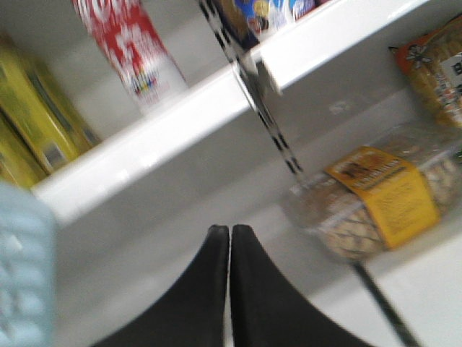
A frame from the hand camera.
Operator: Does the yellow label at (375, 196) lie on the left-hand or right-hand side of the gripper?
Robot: Right
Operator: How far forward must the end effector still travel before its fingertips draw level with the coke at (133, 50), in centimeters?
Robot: 21.6 centimeters
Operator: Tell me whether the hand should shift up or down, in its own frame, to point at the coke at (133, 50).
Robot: Up
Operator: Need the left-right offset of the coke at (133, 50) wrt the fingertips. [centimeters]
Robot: Left by 8.1 centimeters
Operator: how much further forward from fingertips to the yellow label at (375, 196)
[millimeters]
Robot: 282 millimeters
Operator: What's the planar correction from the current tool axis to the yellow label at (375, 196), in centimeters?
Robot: Right by 17.3 centimeters, down by 12.0 centimeters
